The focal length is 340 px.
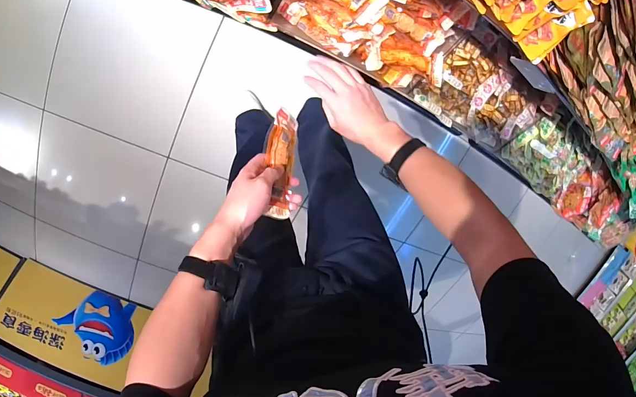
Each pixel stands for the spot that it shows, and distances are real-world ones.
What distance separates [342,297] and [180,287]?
278mm

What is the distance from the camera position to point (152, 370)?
291 millimetres

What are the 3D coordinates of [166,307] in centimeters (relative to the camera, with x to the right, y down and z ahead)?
(-16.4, 12.4, 33.4)

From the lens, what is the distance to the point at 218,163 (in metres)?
1.218

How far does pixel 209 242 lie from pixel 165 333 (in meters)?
0.121

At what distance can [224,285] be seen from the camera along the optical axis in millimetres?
378

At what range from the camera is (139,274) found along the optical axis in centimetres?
150.3

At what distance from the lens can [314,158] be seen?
94.3cm

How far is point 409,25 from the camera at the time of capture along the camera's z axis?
0.502 metres

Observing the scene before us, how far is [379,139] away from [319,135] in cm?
50.7

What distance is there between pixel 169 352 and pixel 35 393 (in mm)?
1360

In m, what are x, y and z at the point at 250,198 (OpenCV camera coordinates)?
(-0.083, 0.000, 0.412)

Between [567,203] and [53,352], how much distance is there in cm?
206.5

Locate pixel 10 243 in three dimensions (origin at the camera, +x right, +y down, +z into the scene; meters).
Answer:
(-1.691, 0.286, 1.278)

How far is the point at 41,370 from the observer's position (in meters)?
0.968

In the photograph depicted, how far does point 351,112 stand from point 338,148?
1.592 feet

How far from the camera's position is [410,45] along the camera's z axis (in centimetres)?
56.0

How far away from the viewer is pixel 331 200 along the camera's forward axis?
2.335 feet
